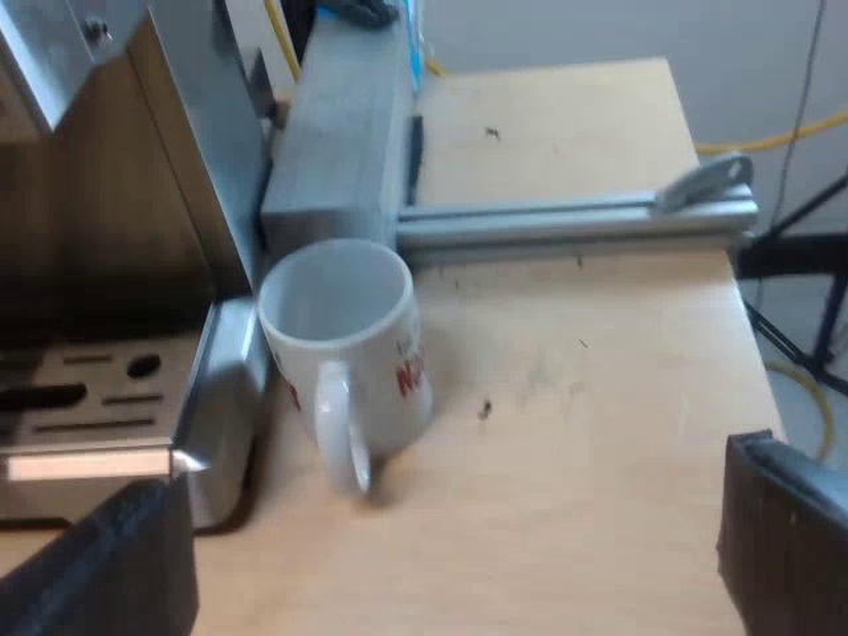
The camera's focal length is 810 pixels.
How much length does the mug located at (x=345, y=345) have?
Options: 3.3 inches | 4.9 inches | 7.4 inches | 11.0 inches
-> 4.9 inches
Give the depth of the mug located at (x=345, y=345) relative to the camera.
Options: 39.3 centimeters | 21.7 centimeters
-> 39.3 centimeters
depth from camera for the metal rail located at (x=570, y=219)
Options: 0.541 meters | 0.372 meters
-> 0.541 meters
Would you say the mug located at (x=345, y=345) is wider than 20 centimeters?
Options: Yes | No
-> No
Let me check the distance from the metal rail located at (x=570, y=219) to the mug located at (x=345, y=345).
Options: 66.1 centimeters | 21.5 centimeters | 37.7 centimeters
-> 21.5 centimeters
